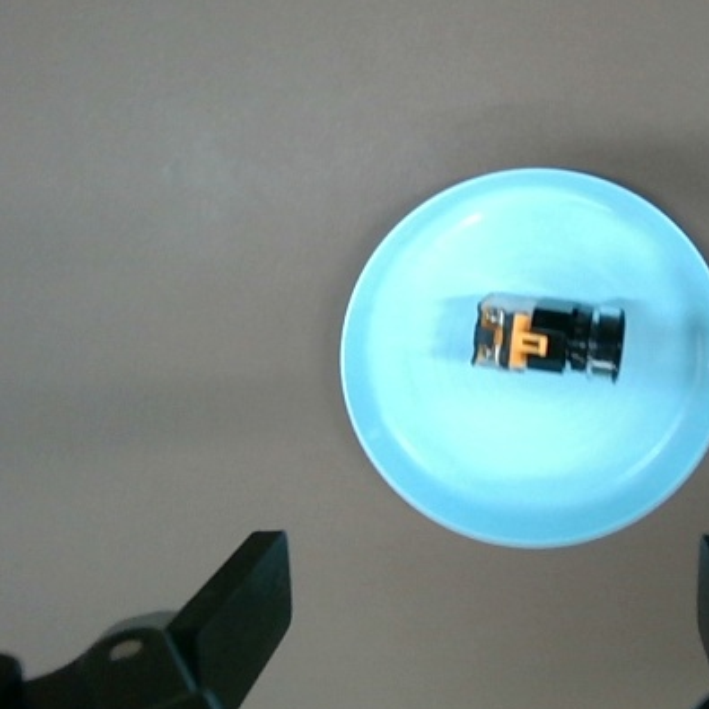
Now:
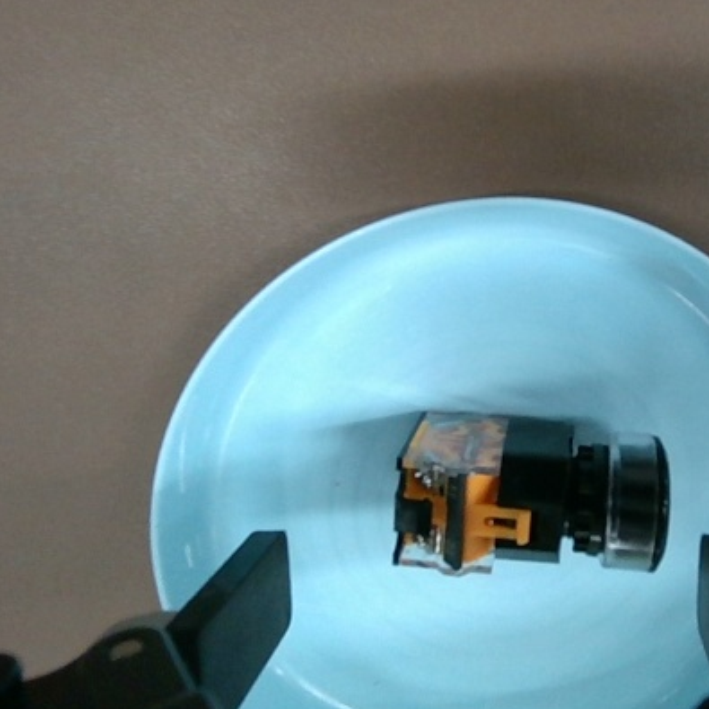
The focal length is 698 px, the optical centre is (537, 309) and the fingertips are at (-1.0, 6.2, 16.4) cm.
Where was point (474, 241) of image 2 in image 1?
[525, 195]
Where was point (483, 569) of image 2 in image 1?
[520, 371]
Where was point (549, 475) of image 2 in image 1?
[558, 320]
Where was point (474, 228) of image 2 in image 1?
[526, 187]
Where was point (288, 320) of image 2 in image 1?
[421, 232]
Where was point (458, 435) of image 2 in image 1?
[511, 297]
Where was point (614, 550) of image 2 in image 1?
[592, 366]
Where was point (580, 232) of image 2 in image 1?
[586, 192]
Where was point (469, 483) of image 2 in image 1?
[515, 319]
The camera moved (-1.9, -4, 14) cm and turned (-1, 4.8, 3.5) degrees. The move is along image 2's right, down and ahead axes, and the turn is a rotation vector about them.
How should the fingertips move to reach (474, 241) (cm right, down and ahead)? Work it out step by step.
Match in image 1: (525, 195)
Lens distortion: small
Corrected for the turn = (525, 195) rotated by (1, -4.8, -3.5) degrees = (459, 185)
Disparity in y = 185 - 241 = -56 px
Pixels from centre = 185 - 309 = -124 px
Depth = (focal length * move down - pixels from centre * move ahead) / disparity = (698 * (-4) - (-124) * 14) / (-56) = (-2792 - (-1736)) / (-56) = -1056 / (-56) = 18.9 cm
Right of the camera = (x - centre x) * depth / focal length = (474 - 537) * 18.9 / 698 = -1.7 cm
Down from the camera = (y - centre y) * depth / focal length = (241 - 309) * 18.9 / 698 = -1.8 cm
From the fingertips = (right, down, depth) - fingertips = (-1.7, -1.8, 18.9) - (-1.0, 6.2, 16.4) = (-0.7, -8.0, 2.5) cm
Would the fingertips close on that exact spot? no
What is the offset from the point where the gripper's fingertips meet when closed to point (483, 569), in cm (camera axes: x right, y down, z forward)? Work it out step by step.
Match in image 1: (520, 371)
Lens distortion: small
Corrected for the turn = (520, 371) rotated by (1, -4.8, -3.5) degrees = (465, 362)
Disparity in y = 362 - 569 = -207 px
Pixels from centre = 362 - 309 = 53 px
Depth = (focal length * move down - pixels from centre * move ahead) / disparity = (698 * (-4) - 53 * 14) / (-207) = (-2792 - 742) / (-207) = -3534 / (-207) = 17.1 cm
Right of the camera = (x - centre x) * depth / focal length = (483 - 537) * 17.1 / 698 = -1.3 cm
Down from the camera = (y - centre y) * depth / focal length = (569 - 309) * 17.1 / 698 = 6.4 cm
From the fingertips = (right, down, depth) - fingertips = (-1.3, 6.4, 17.1) - (-1.0, 6.2, 16.4) = (-0.3, 0.2, 0.7) cm
Would the fingertips close on that exact spot? maybe
